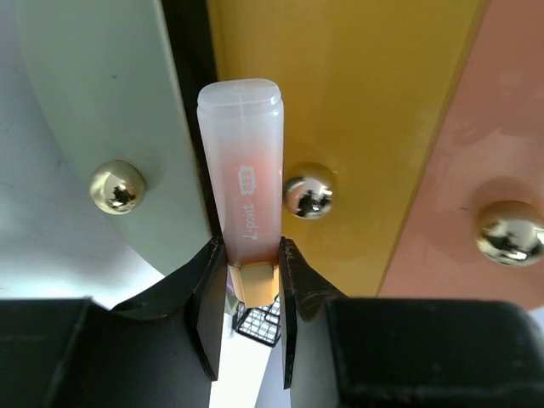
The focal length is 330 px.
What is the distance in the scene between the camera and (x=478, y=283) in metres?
0.149

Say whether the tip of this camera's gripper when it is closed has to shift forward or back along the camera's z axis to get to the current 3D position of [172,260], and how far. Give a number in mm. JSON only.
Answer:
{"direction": "forward", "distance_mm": 25}

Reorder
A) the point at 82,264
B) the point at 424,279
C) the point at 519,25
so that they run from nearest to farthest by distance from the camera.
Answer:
the point at 519,25
the point at 424,279
the point at 82,264

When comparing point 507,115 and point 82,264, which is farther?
point 82,264

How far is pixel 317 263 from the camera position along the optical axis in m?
0.181

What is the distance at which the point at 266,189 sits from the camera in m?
0.116

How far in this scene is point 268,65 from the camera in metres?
0.111

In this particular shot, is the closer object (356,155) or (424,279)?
(356,155)

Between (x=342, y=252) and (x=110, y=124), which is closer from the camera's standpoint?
(x=110, y=124)

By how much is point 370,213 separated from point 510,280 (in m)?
0.067

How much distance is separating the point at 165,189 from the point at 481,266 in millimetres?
139

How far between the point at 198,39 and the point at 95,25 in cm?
3.0

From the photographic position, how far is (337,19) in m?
0.096

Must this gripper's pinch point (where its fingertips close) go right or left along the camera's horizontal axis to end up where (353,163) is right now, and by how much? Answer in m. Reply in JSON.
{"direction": "right", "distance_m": 0.039}

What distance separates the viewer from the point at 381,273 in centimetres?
16.8

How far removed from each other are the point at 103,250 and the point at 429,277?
0.650 feet

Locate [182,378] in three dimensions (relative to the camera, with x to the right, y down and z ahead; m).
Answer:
(-0.018, 0.036, 0.070)

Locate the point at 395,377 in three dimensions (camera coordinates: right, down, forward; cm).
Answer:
(1.2, 1.5, 3.0)

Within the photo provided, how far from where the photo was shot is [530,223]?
0.364 ft

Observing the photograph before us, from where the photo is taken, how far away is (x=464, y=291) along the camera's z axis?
15.6 centimetres

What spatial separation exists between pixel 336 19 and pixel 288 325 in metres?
0.085

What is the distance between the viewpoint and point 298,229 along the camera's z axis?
16.4 centimetres

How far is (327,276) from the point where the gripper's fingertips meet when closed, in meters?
0.059

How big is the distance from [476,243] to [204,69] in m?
0.119

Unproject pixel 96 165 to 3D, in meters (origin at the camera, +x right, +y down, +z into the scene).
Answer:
(-0.073, -0.018, 0.143)

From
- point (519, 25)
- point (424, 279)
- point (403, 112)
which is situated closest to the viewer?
point (519, 25)

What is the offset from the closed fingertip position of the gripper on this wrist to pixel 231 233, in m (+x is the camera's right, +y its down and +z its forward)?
(-0.008, -0.007, -0.018)
